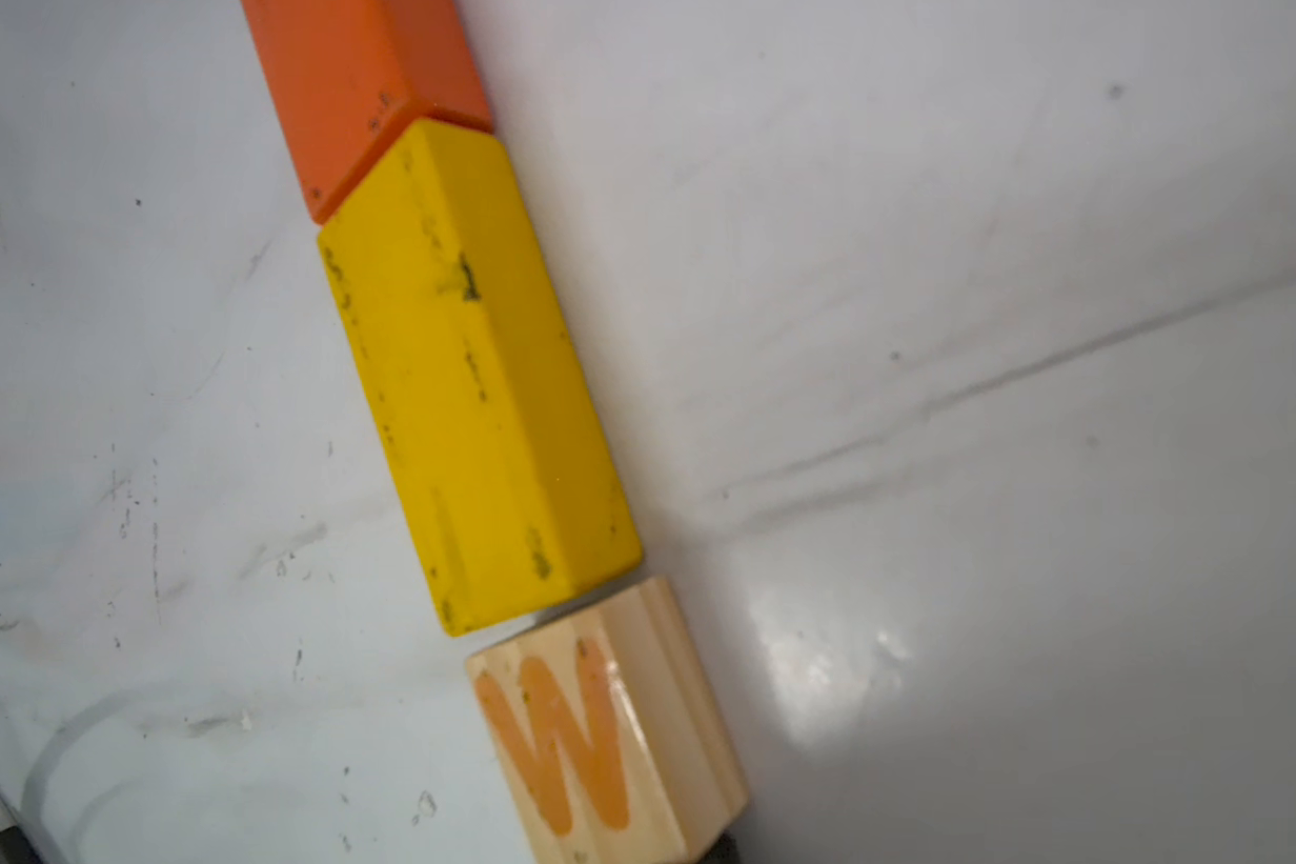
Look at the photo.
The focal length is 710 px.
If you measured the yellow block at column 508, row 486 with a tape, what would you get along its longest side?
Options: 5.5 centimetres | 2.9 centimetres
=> 5.5 centimetres
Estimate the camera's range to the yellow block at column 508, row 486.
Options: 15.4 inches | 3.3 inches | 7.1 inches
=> 3.3 inches
